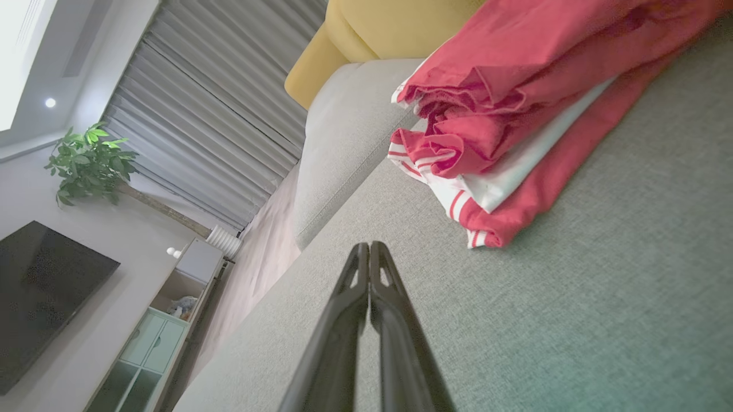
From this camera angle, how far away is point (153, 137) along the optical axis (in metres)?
3.337

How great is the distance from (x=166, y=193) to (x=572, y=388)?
4374 mm

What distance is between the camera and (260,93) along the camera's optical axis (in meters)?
3.291

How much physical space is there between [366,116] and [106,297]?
275.8cm

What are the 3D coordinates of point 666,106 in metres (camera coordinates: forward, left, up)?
(0.138, -0.156, 0.064)

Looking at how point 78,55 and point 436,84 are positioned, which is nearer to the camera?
point 436,84

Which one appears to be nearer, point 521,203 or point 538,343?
point 538,343

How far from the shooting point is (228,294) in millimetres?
2482

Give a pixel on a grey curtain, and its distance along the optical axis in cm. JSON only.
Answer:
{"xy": [201, 114], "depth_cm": 330.4}

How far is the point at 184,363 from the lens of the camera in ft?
7.642

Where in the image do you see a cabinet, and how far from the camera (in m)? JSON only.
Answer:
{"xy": [166, 320], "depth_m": 2.108}

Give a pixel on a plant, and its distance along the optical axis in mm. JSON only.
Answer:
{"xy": [89, 161], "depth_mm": 2570}

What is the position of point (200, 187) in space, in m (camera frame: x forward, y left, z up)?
(3.707, 2.205, 0.545)

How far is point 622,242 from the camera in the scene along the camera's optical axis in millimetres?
124

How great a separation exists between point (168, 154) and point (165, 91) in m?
0.742

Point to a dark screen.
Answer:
[40, 292]

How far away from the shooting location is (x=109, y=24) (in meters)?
2.680

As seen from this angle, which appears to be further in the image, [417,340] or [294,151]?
[294,151]

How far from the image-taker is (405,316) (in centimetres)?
7.0

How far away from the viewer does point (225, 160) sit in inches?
141.50

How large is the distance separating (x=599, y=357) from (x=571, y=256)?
0.154 feet
